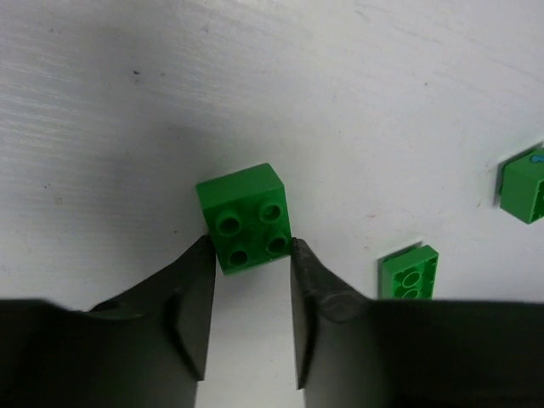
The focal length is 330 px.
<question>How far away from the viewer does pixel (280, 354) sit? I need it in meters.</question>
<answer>0.217 m</answer>
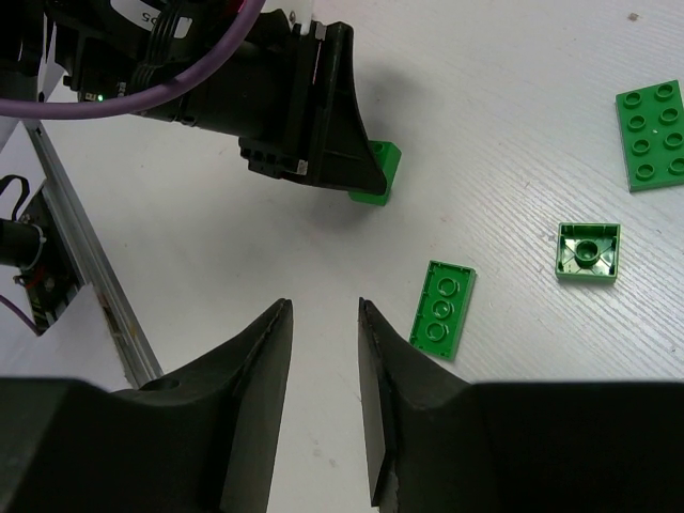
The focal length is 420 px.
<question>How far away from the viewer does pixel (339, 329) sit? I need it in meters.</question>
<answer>0.339 m</answer>
